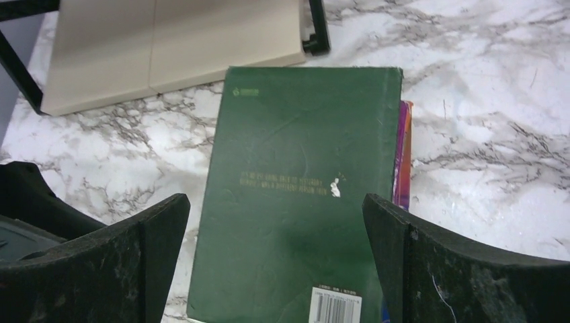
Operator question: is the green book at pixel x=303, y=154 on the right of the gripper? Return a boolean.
True
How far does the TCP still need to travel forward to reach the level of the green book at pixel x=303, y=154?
7.1 cm along the approach axis.
